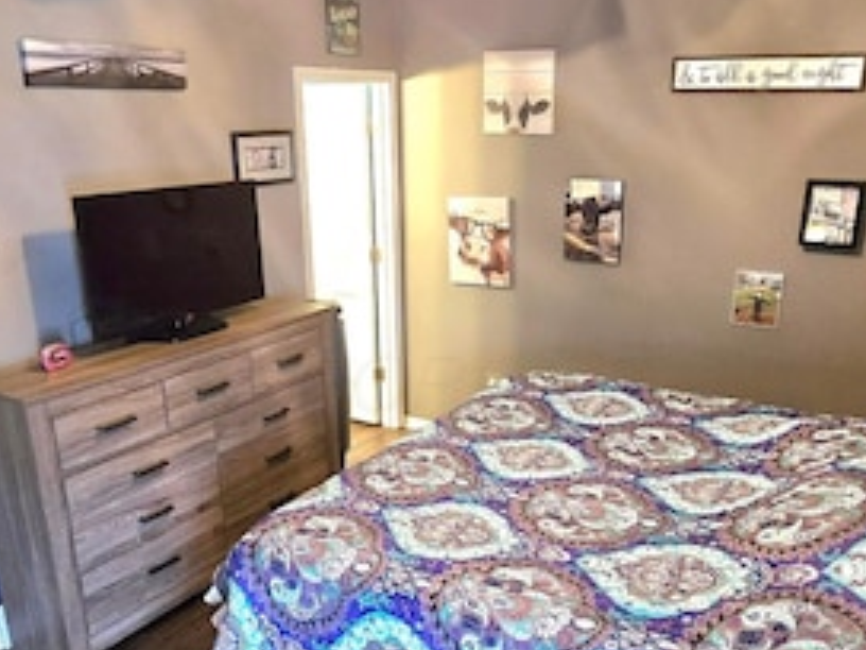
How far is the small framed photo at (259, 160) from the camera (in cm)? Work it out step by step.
Edge pixels: (231, 157), (295, 157)
True size ≈ 29.7 cm
Size in pixels = 295 - 231 = 64 px
Focal length ≈ 820 px
Depth = focal length · true size / size in pixels = 820 · 29.7 / 64 = 380.5 cm
